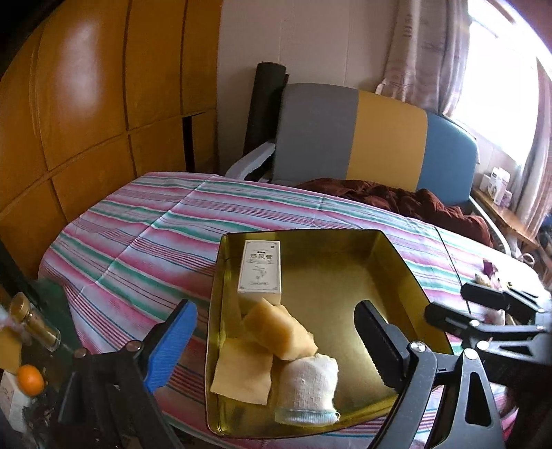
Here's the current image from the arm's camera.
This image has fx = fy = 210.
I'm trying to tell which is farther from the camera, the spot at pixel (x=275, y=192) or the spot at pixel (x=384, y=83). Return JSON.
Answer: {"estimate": "spot at pixel (x=384, y=83)"}
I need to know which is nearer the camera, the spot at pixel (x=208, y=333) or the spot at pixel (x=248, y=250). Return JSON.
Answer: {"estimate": "spot at pixel (x=208, y=333)"}
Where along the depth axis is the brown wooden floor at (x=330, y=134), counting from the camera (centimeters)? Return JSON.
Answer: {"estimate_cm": null}
